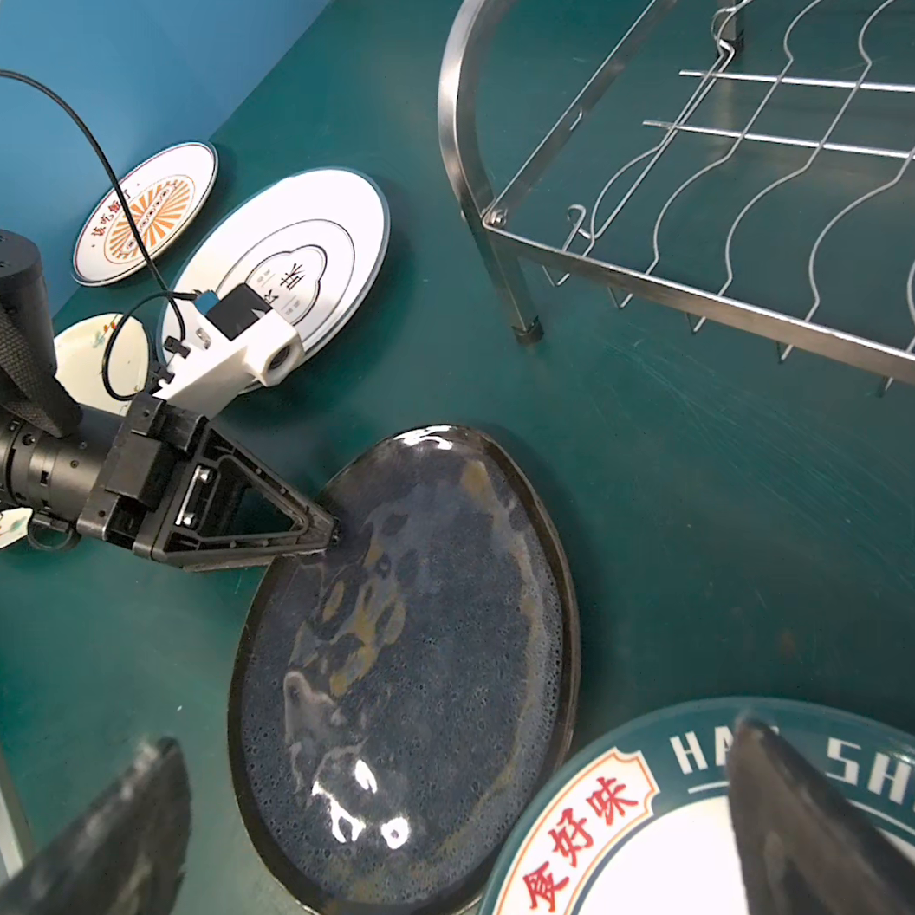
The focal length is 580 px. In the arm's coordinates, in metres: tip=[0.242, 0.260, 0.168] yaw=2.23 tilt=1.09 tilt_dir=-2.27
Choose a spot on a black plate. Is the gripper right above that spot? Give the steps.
Black plate: pixel (406, 674)
Where the gripper would land: (593, 820)
Offset right in the image: about -0.081 m
Offset up in the image: about 0.056 m
Image right, in the arm's axes = (cos(yaw), sin(yaw)) = (cos(2.23), sin(2.23)) = (-0.612, 0.790)
Image up, in the arm's axes = (-sin(yaw), cos(yaw)) = (-0.790, -0.612)
Move = offset right * image right + offset up * image up = -0.081 * (-0.612, 0.790) + 0.056 * (-0.790, -0.612) = (0.005, -0.098) m
New position = tip + move = (0.242, 0.260) + (0.005, -0.098) = (0.247, 0.162) m
Distance to move = sqrt(0.005^2 + (-0.098)^2) = 0.098 m
Lined up (within 0.02 m)? 0.098 >= 0.02, so no
